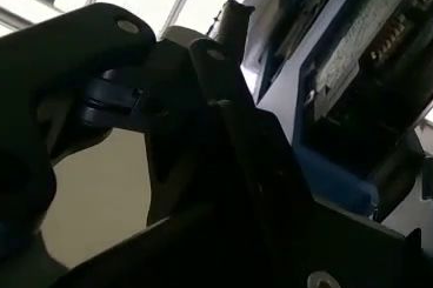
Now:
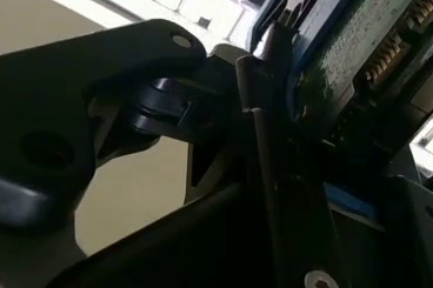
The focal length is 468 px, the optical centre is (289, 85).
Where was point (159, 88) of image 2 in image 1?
moved
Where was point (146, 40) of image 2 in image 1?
on the gripper
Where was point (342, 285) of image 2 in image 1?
on the gripper
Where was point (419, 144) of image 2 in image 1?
out of view
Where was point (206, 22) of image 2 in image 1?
hidden
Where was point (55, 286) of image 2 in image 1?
on the gripper
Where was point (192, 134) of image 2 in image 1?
on the gripper
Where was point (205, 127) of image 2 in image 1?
on the gripper
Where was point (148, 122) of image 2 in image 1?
on the gripper
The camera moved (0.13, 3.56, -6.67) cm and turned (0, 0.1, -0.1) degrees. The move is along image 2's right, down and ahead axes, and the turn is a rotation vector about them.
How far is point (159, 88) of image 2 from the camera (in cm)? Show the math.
Same point in image 1: it moved, so can't triangulate
Depth by eye ≈ 10.4 cm
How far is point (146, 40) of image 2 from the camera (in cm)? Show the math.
Same point in image 1: it moves with the camera, so can't triangulate
Depth by eye ≈ 10.5 cm
